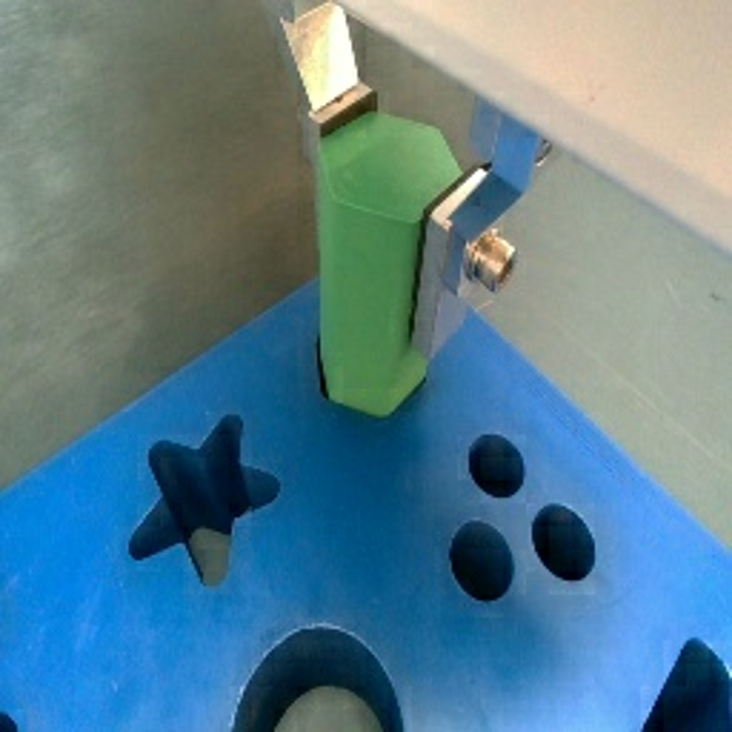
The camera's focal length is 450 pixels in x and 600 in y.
[request] Please identify which of the surface at <118, 118> and the surface at <241, 384> is nearest the camera.
[reply] the surface at <241, 384>
[request] Estimate how far from the lens the surface at <347, 524> is. (Unit: centimeters)
[reply] ~13.6 cm
[request] Please identify which of the surface at <396, 627> and the surface at <267, 373> is nearest the camera.
[reply] the surface at <396, 627>
[request] At what distance from the camera does the surface at <90, 338> appear in centimeters?
[reply] ~21.0 cm
[request] distance camera the surface at <416, 641>
(Unit: centimeters)
[reply] ~11.9 cm
